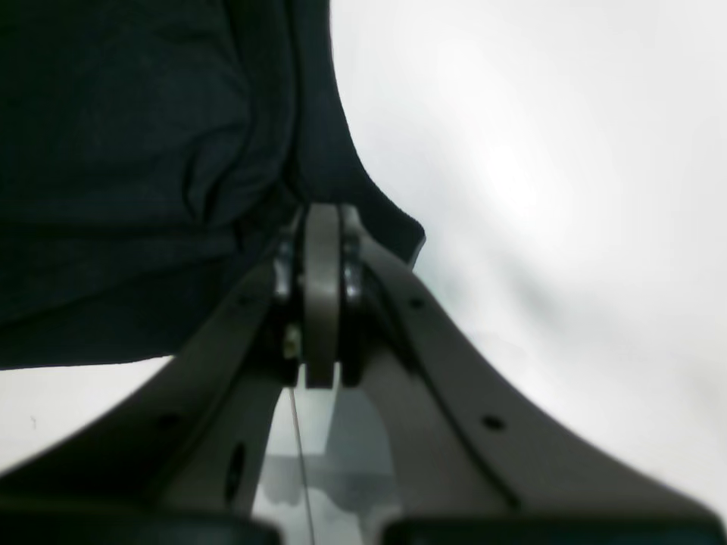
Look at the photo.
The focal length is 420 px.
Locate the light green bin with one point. not in view
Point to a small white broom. no small white broom visible
